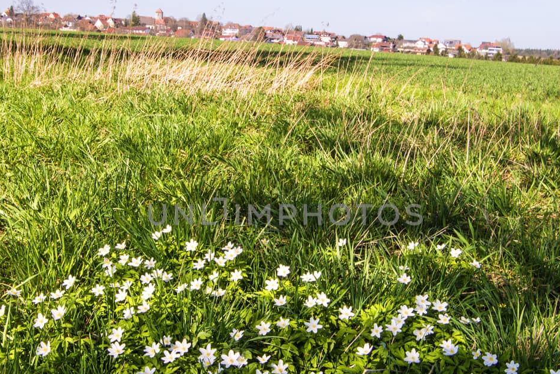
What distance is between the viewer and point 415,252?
238 centimetres

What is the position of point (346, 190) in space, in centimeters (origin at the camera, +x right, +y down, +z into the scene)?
(40, 2, 304)

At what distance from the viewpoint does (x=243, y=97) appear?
17.6 feet

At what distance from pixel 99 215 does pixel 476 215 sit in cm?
208

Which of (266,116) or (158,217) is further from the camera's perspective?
(266,116)

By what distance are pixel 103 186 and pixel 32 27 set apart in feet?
17.5

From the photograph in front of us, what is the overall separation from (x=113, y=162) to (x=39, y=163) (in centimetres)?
60

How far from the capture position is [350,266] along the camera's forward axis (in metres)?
2.24

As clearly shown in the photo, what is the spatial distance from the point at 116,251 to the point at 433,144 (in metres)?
2.48

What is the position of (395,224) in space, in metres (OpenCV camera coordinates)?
(0.64, 0.21, 2.80)

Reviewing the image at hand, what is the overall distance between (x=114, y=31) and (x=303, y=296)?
6.06 metres

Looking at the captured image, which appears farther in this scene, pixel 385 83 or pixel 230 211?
pixel 385 83

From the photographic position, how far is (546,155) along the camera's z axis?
3.86m

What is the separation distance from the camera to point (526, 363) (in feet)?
5.40

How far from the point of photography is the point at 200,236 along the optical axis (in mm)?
2456

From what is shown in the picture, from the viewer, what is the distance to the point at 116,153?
3.61 meters

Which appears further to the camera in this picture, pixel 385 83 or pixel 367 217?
pixel 385 83

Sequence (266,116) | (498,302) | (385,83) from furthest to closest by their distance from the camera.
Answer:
(385,83)
(266,116)
(498,302)

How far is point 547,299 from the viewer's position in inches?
77.0

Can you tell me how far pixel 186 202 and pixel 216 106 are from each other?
251 cm

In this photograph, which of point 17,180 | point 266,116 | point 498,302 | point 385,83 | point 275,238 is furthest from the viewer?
point 385,83

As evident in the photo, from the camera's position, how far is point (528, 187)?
3.49 metres

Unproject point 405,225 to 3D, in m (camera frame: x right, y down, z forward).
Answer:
(0.70, 0.22, 2.80)
